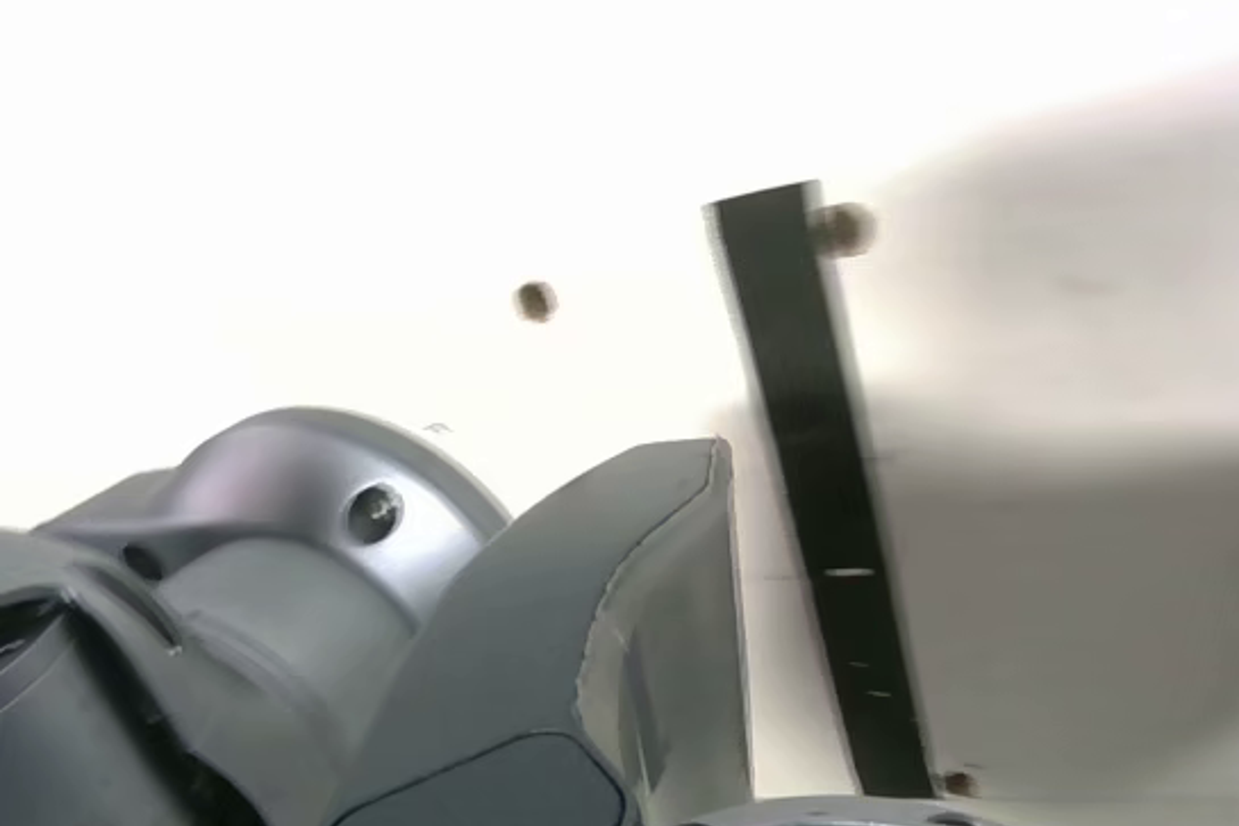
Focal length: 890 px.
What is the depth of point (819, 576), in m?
0.197
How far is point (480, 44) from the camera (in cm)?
15.8
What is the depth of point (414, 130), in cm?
16.9
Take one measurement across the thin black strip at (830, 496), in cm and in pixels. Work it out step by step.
Real span ≈ 1.7 cm
Edge pixels: (790, 506), (869, 488)
Span in the image = sqrt((869 - 790)^2 + (506 - 488)^2) = 81 px
